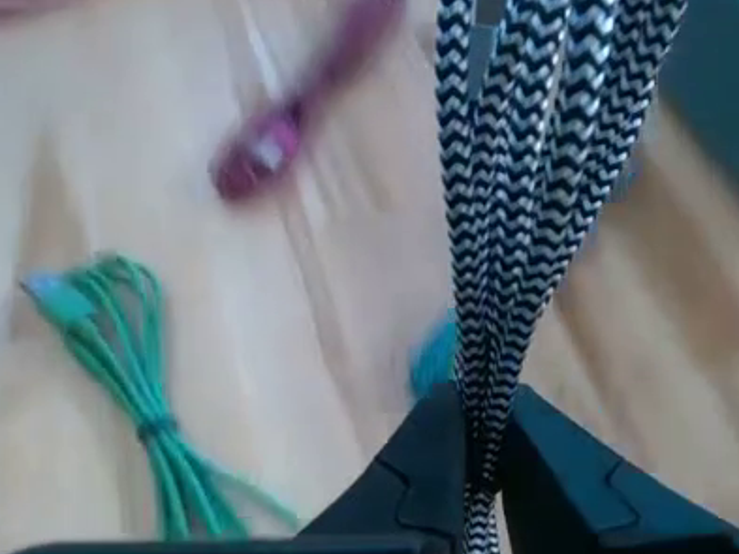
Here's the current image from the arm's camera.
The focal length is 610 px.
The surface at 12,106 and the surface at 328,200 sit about 0.163 m from each other.
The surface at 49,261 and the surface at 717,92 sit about 0.304 m from each other.
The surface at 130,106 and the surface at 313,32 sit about 0.104 m from each other.
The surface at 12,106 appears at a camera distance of 0.313 m.
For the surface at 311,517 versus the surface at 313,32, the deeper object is the surface at 313,32.
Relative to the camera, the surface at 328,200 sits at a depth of 0.283 m.
